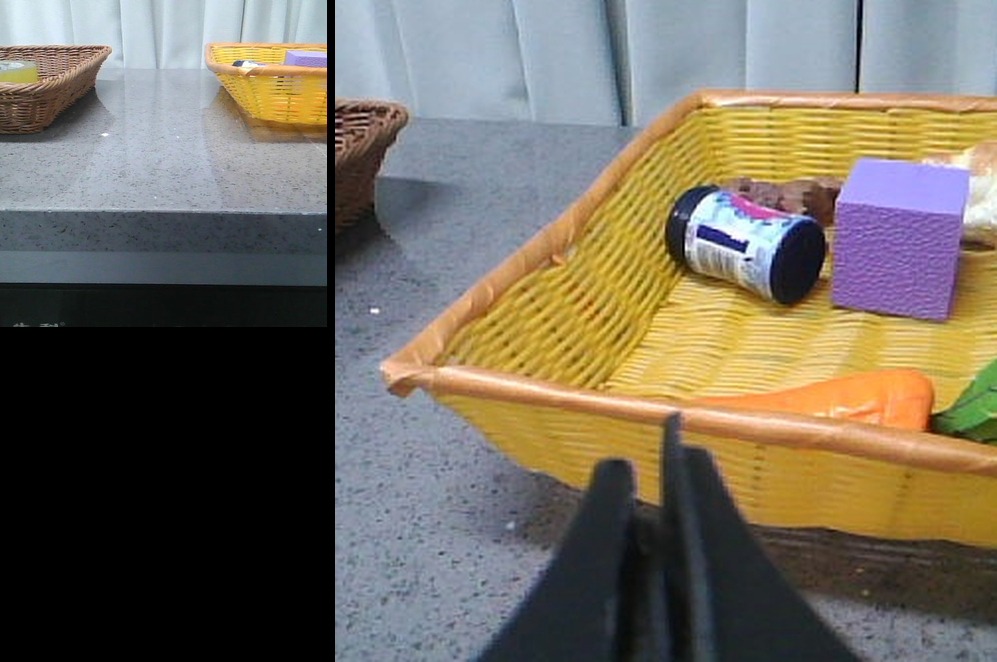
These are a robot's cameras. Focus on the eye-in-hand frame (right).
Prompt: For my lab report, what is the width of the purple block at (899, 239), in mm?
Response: Around 58 millimeters.

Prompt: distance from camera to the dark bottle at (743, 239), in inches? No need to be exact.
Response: Around 20 inches.

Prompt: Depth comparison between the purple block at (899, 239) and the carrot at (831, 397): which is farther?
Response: The purple block.

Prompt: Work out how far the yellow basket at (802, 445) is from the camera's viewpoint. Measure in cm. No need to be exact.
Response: Around 30 centimeters.

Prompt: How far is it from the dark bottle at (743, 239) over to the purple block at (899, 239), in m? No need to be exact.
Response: Around 0.08 meters.

